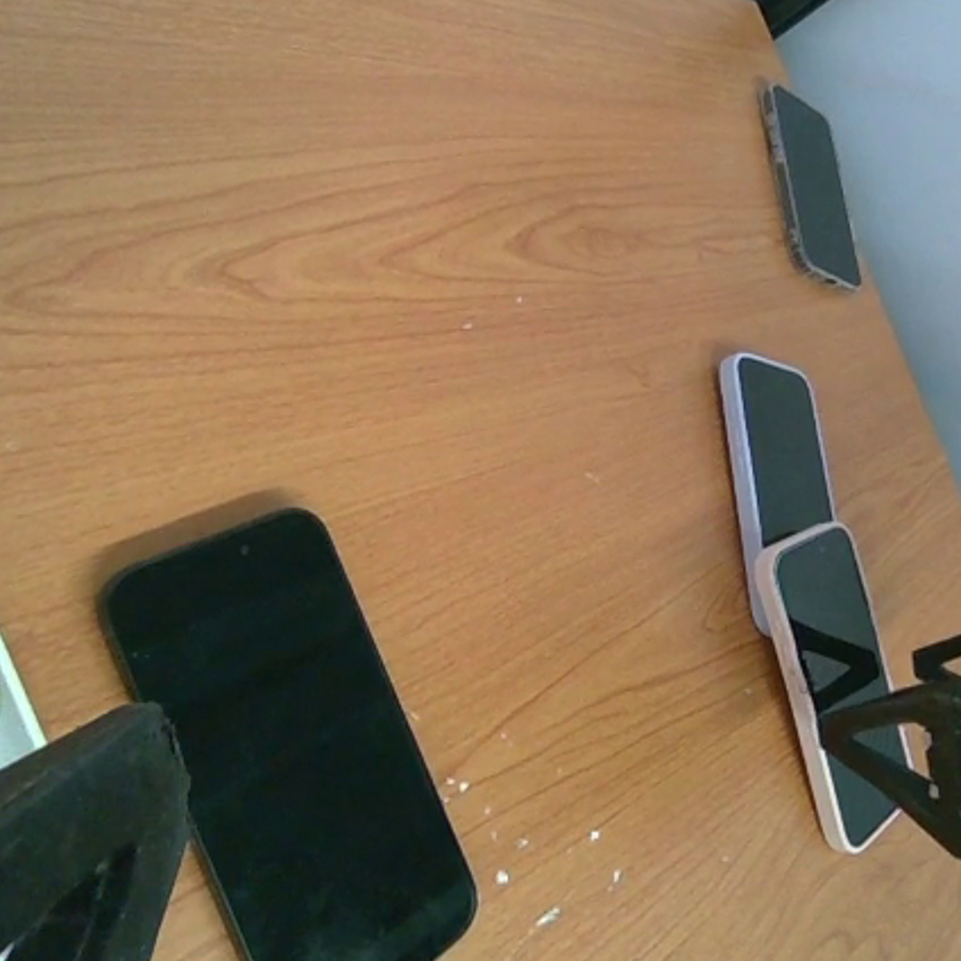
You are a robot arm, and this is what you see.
Aiming the tool tip at the pale phone case at pixel <819, 771> without moving forward requires 10.7 cm right and 24.6 cm down.
In this image, the depth of the pale phone case at pixel <819, 771> is roughly 41.6 cm.
